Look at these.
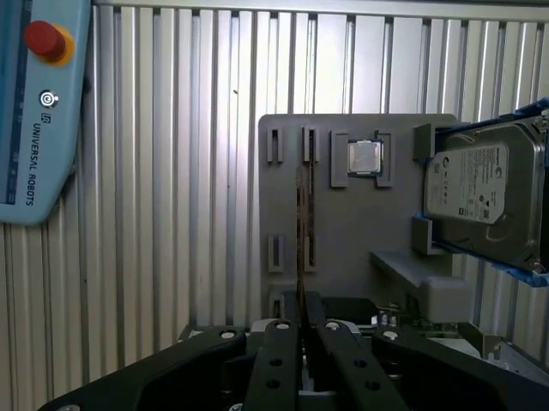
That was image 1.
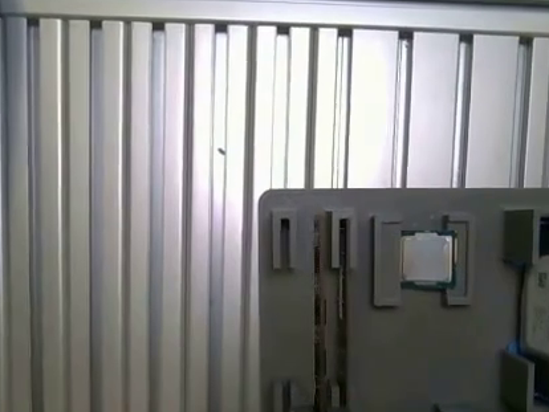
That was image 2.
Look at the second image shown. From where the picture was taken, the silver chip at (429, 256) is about 33.2 cm away.
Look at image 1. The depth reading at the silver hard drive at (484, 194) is 25.7 cm.
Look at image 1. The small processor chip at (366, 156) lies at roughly 34.1 cm from the camera.
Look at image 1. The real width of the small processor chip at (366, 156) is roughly 3.3 cm.
